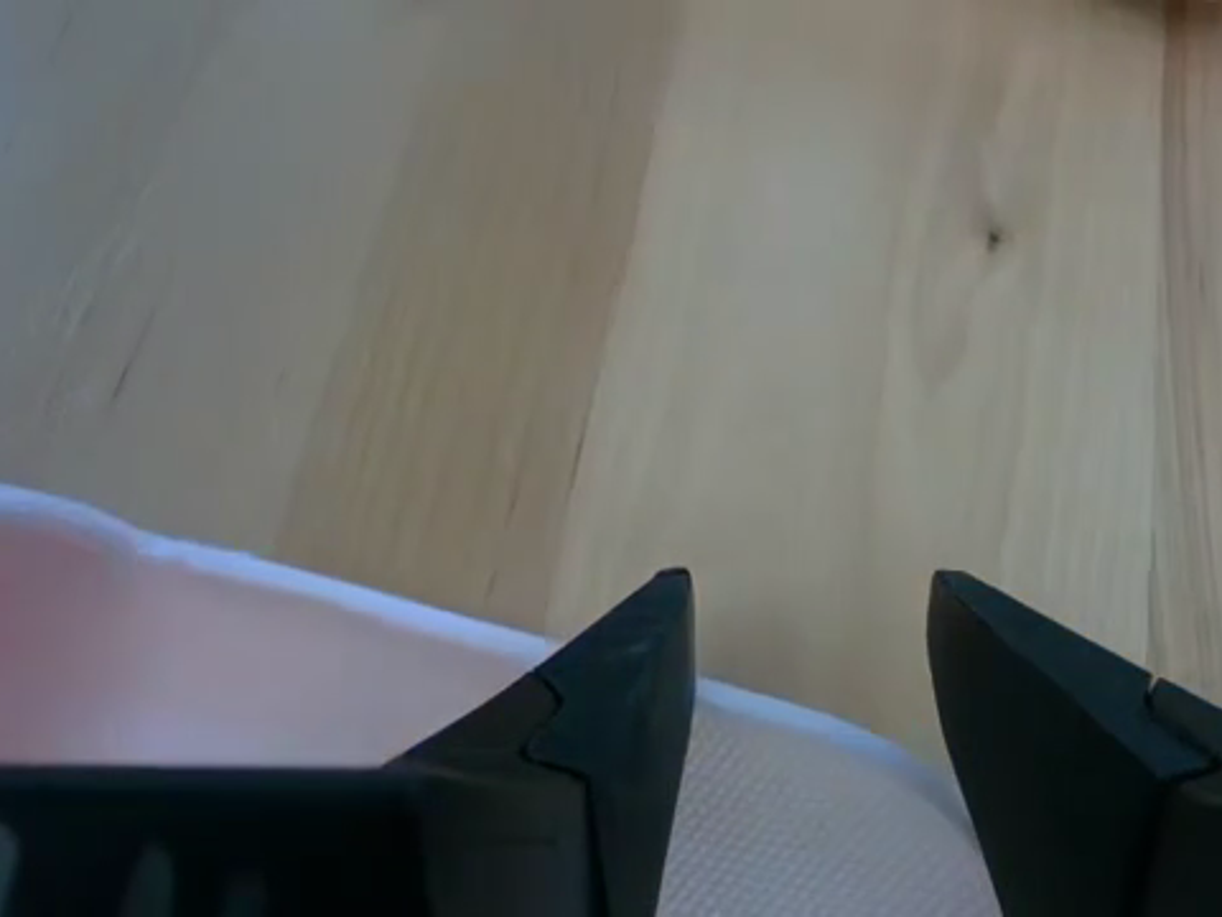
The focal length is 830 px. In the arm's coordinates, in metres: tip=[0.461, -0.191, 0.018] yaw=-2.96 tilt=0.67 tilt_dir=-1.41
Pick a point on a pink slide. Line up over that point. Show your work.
Pink slide: at (105, 645)
Where the gripper would land: (778, 632)
Error right in the picture ≈ -0.106 m
Error up in the picture ≈ -0.002 m
Picture right, in the arm's axes = (cos(yaw), sin(yaw)) = (cos(-2.96), sin(-2.96)) = (-0.984, -0.181)
Picture up, in the arm's axes = (-sin(yaw), cos(yaw)) = (0.181, -0.984)
Move = error right · picture right + error up · picture up = -0.106 · (-0.984, -0.181) + (-0.002) · (0.181, -0.984) = (0.104, 0.021) m
Target = tip + move = (0.461, -0.191) + (0.104, 0.021) = (0.565, -0.170) m
Distance to move = √(0.104² + 0.021²) = 0.106 m
Lined up already (within 0.02 m)? 0.106 ≥ 0.02, so no
